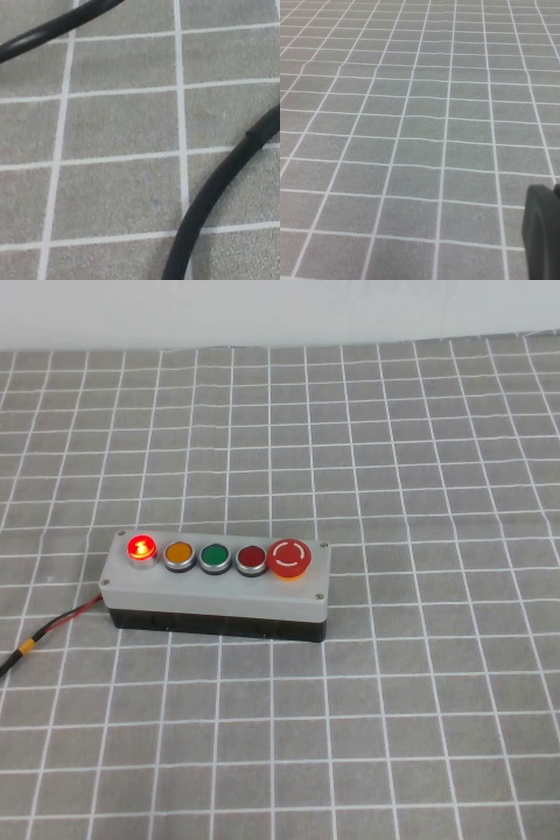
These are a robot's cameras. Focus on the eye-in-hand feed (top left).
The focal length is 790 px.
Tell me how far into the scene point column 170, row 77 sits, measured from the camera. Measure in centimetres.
It's about 34.0 centimetres away.
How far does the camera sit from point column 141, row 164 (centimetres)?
It's roughly 30.5 centimetres from the lens.
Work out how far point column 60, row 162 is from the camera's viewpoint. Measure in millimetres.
Approximately 311 millimetres.
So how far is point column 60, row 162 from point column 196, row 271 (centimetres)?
7.6 centimetres
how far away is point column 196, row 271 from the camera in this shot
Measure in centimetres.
The camera is 26.6 centimetres from point column 196, row 271.
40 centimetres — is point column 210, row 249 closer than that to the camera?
yes
